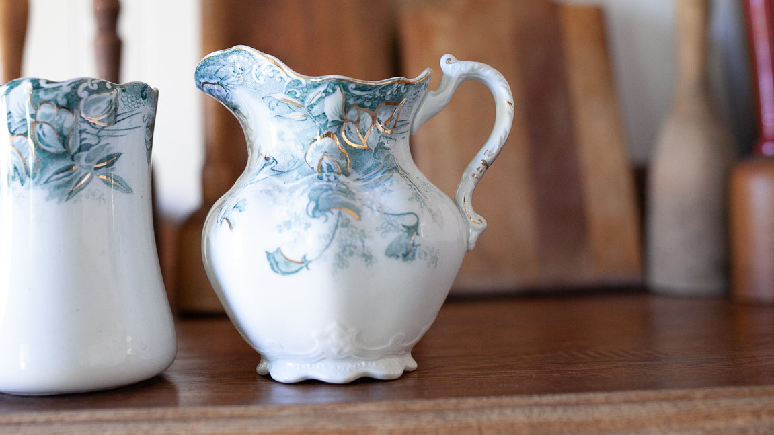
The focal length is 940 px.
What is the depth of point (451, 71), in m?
0.501
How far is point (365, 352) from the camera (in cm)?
46.5
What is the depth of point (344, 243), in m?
0.453
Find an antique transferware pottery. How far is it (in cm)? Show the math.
Pixel: (337, 216)
Endpoints: (329, 379), (343, 78)
Apparent span = sqrt((343 - 329)^2 + (379 - 78)^2) = 301 px
Actual span: about 15.0 cm
Depth = focal length * actual span / apparent span = 940 * 15.0 / 301 = 46.8 cm
